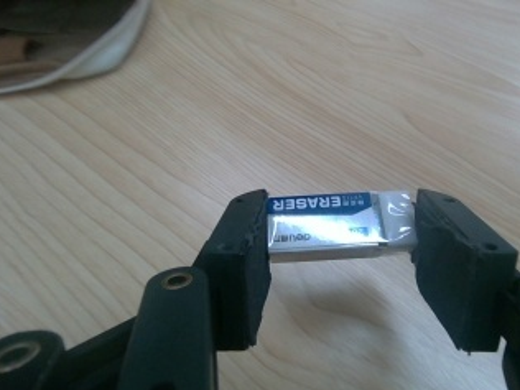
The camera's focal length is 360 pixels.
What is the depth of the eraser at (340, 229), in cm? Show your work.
Real size ≈ 1.7 cm
Edges: (339, 195), (342, 259)
Size in the image = sqrt((342 - 339)^2 + (259 - 195)^2) = 64 px
Depth = focal length * real size / size in the image = 360 * 1.7 / 64 = 9.6 cm
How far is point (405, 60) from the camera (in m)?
0.214
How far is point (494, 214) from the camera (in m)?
0.159
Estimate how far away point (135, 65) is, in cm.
22.5
